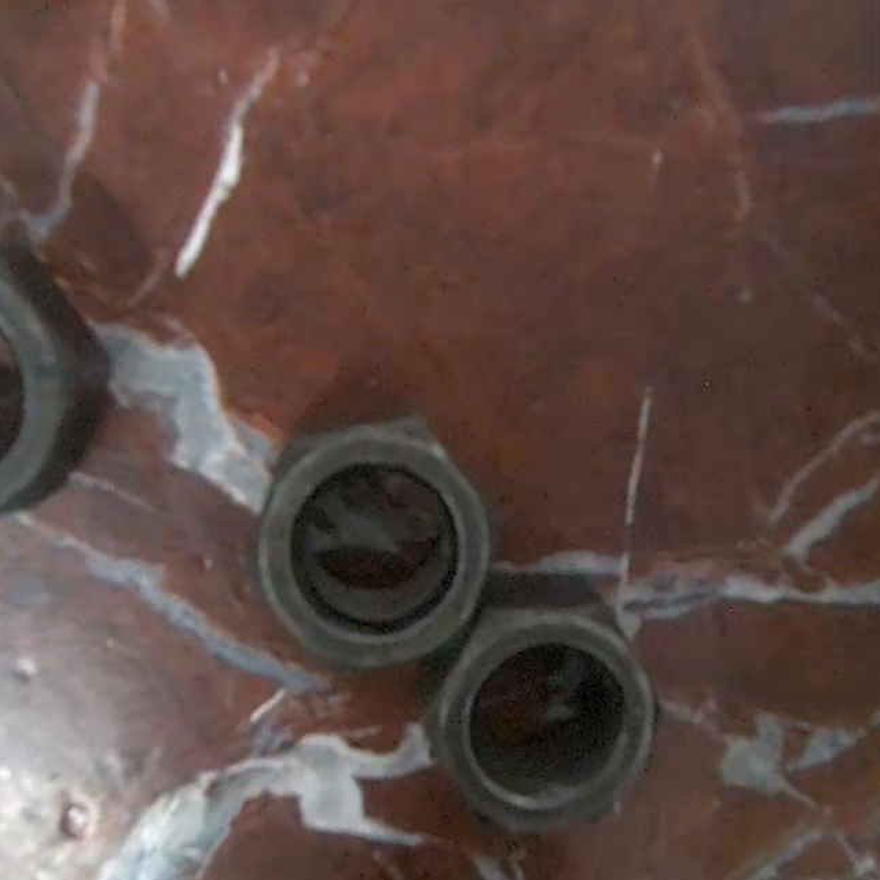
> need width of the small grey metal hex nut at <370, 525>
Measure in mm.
Just about 21 mm.
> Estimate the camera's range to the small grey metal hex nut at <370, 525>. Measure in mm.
Around 92 mm.
